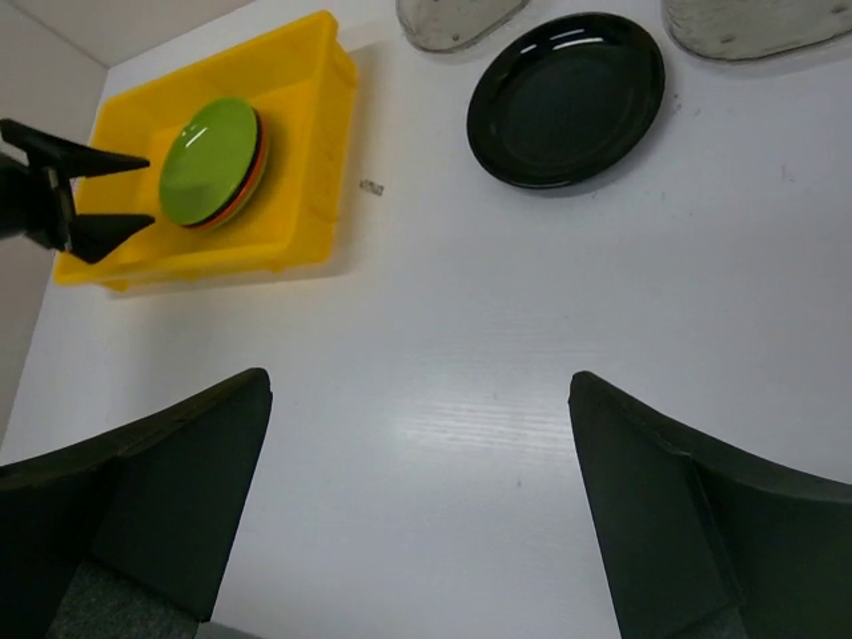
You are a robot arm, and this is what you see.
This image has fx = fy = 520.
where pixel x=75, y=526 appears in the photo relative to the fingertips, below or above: below
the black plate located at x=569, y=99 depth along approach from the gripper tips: 30.3 cm
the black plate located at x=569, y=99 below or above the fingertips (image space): above
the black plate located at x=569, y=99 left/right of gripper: right
